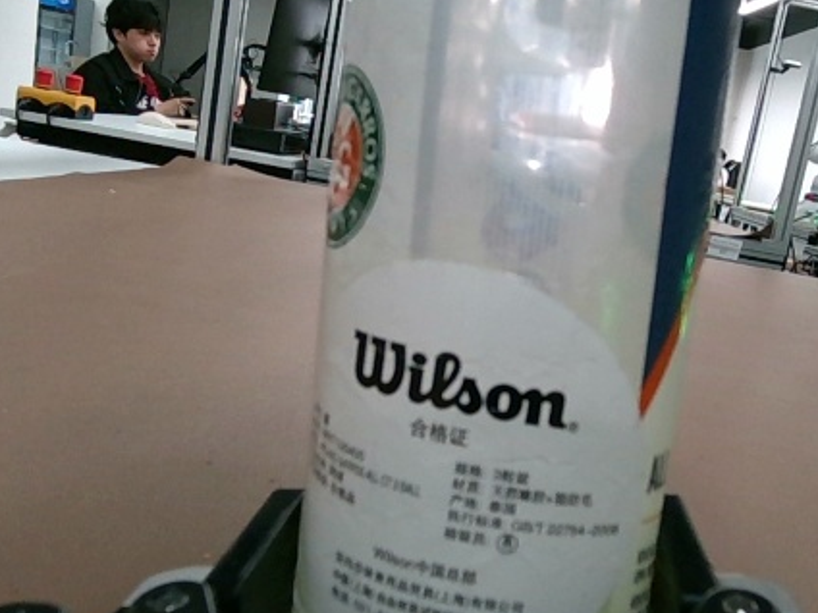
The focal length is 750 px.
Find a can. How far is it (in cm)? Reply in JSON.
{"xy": [541, 20], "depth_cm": 11.0}
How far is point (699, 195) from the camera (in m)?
0.121
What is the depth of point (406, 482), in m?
0.116
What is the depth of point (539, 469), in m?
0.114
